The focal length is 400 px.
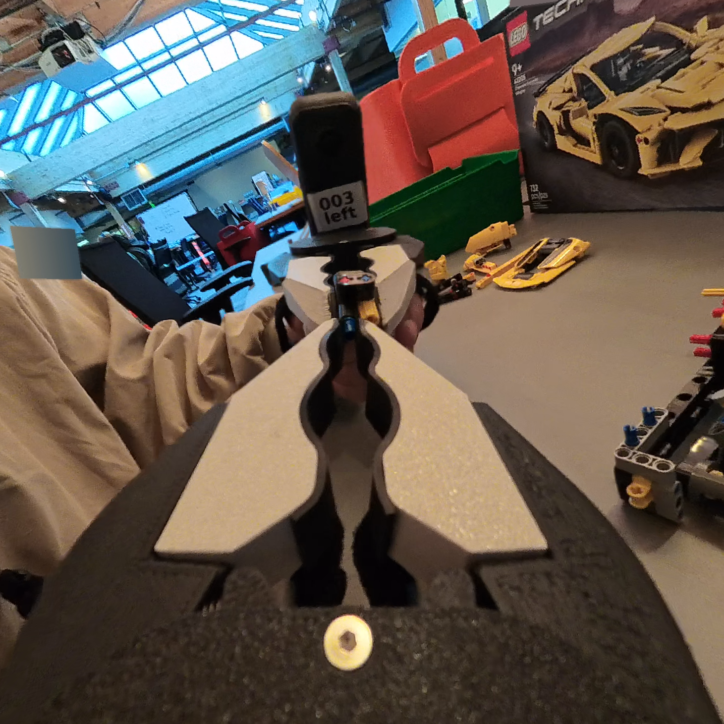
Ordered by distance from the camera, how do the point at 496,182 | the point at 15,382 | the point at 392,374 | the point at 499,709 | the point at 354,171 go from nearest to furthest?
the point at 499,709 < the point at 392,374 < the point at 354,171 < the point at 15,382 < the point at 496,182

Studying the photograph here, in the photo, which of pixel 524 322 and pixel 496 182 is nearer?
pixel 524 322

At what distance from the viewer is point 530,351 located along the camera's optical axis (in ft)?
1.12

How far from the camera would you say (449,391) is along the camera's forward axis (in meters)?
0.10

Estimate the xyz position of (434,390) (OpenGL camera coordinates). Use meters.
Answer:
(0.018, -0.007, -0.099)

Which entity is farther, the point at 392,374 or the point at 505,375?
the point at 505,375

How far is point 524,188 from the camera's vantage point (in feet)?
2.56

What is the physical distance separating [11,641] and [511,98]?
1.02 m

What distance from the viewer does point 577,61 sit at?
0.48m

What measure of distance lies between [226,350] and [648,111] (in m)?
0.50

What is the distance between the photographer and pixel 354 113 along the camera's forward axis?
24.2cm

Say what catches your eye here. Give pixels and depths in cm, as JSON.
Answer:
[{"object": "red case", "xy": [440, 108], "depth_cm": 76.5}, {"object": "green bin", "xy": [446, 200], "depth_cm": 61.4}, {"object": "set box", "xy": [677, 72], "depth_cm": 39.3}]

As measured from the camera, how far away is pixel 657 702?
4.8 centimetres

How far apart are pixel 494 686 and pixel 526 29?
68.9cm

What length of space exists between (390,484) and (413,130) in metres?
0.83

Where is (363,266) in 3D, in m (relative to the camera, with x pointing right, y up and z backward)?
(0.001, 0.053, -0.223)

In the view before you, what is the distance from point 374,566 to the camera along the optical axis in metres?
0.22

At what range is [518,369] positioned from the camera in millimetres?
326
